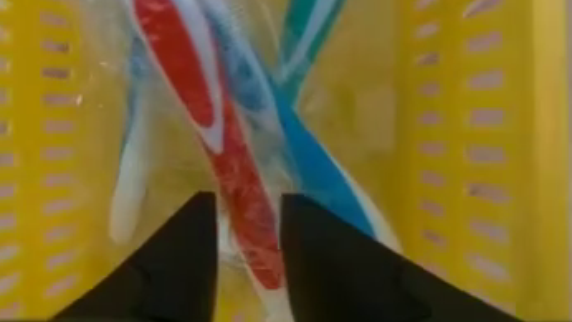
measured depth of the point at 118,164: 0.14 metres
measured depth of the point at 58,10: 0.13 metres
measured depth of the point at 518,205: 0.09 metres
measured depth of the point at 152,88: 0.12 metres
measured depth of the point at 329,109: 0.15 metres
